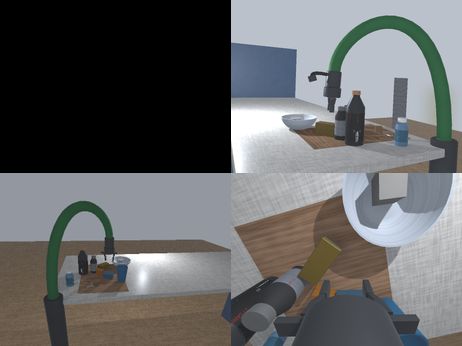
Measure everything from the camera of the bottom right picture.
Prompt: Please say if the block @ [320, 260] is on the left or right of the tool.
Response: Left.

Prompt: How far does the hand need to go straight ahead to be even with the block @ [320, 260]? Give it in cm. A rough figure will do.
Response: 4 centimetres.

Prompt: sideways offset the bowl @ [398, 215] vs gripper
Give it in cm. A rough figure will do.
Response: 10 centimetres right.

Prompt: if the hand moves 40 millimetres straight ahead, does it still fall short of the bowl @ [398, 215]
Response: Yes.

